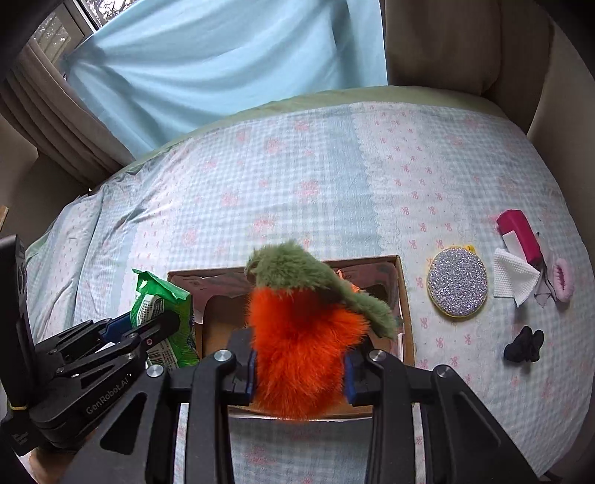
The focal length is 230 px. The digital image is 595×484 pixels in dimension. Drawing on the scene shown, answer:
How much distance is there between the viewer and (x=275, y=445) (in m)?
0.259

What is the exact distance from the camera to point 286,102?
566mm

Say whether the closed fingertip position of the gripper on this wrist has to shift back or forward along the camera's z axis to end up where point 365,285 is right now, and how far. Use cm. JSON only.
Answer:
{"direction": "forward", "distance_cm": 17.5}

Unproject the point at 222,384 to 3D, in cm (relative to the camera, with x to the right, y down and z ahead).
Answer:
(-2.5, 4.4, 6.5)

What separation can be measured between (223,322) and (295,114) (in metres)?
0.518

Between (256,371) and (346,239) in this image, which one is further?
(346,239)

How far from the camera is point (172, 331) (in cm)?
15.3

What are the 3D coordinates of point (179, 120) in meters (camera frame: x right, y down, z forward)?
(-0.551, -0.627, 0.818)

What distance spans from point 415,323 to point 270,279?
0.928ft

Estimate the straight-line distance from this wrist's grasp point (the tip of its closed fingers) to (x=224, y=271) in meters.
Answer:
0.184

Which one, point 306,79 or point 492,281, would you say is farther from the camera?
point 306,79

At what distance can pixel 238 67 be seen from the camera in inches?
24.50

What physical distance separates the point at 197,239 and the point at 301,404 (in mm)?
436

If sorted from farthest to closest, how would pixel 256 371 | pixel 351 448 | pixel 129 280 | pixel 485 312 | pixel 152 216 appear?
pixel 152 216 > pixel 129 280 > pixel 485 312 > pixel 351 448 > pixel 256 371

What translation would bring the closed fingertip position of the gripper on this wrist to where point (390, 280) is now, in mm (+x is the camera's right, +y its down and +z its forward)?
(114, -5, 138)

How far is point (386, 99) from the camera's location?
1.522 ft

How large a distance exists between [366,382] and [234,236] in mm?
391

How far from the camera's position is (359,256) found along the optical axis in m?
0.346

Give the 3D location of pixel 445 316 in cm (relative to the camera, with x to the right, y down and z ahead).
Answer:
(21.7, 9.0, 27.7)

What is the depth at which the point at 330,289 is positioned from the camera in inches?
3.33

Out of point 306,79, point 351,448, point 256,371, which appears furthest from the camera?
point 306,79

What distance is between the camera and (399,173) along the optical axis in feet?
1.240

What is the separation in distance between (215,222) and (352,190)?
277 mm

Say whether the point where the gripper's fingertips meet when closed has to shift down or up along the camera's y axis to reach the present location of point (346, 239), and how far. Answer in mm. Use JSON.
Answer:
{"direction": "up", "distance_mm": 62}

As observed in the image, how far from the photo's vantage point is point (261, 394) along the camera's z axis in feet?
0.238

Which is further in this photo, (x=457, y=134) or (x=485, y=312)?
(x=457, y=134)

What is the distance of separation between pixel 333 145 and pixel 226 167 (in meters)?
0.257
